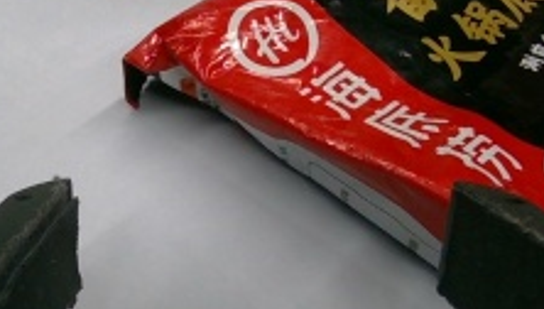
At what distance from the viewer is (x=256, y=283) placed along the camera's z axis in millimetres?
139

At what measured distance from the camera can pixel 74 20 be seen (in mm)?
220

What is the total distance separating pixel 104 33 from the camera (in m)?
0.214

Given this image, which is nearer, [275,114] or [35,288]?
[35,288]

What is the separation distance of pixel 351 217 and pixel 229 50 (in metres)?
0.060

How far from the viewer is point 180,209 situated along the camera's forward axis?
0.506ft

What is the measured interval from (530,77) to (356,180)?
0.066m

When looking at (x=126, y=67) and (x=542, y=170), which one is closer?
(x=542, y=170)

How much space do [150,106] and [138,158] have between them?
0.079 ft

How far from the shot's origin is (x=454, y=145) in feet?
0.445

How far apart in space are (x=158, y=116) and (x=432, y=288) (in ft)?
0.334

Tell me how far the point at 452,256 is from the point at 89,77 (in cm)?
14.9

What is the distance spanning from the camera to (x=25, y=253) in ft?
0.229

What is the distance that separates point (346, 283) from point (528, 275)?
0.221 feet

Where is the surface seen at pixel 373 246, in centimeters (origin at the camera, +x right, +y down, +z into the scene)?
(2.7, 2.5, 14.9)

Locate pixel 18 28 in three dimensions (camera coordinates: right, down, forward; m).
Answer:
(-0.107, -0.053, 0.216)

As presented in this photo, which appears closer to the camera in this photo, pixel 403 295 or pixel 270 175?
pixel 403 295

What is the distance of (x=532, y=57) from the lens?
17.0 cm

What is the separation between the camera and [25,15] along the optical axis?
0.726 feet

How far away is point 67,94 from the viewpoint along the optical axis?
0.617ft

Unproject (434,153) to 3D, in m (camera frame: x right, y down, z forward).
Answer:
(0.039, 0.000, 0.133)

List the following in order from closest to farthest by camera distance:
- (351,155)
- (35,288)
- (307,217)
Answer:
1. (35,288)
2. (351,155)
3. (307,217)

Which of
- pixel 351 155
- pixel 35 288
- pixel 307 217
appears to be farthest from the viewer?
pixel 307 217
